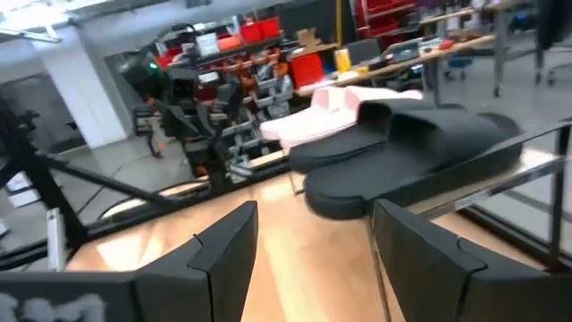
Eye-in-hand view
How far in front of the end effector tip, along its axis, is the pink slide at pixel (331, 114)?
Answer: 409 millimeters
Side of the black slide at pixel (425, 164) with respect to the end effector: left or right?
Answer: right
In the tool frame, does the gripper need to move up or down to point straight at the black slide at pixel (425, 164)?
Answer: down
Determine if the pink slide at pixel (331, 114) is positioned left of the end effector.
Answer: nope
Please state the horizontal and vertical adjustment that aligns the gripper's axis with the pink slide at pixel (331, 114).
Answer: 65 millimeters right; 44 millimeters down
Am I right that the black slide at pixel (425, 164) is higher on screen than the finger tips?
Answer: yep
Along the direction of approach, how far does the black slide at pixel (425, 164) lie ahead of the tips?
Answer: 143 millimeters
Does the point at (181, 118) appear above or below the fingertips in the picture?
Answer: above
